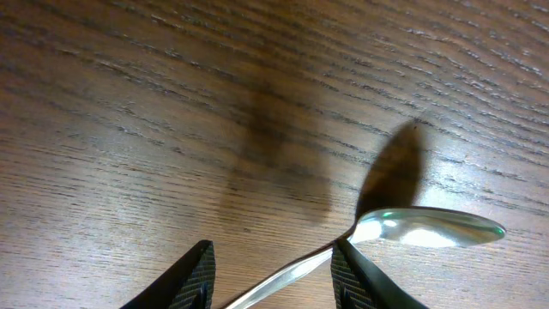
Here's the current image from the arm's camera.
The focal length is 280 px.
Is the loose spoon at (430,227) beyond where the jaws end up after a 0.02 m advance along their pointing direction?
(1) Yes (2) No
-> (2) No
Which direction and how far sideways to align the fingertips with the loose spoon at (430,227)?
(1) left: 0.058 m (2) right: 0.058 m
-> (2) right: 0.058 m
